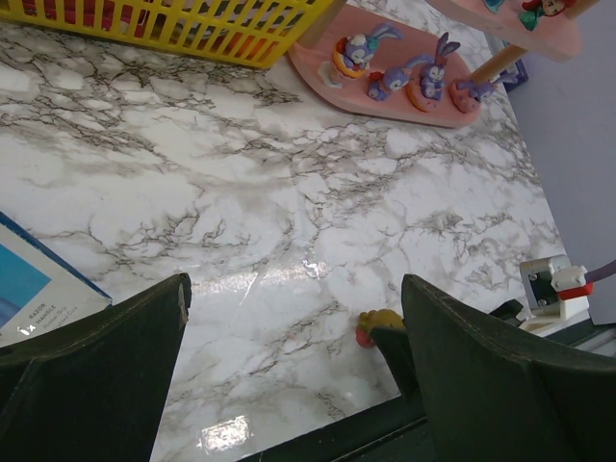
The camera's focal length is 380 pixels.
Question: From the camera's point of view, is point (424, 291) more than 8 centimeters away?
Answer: yes

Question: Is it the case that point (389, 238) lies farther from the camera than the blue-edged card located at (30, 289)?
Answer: yes

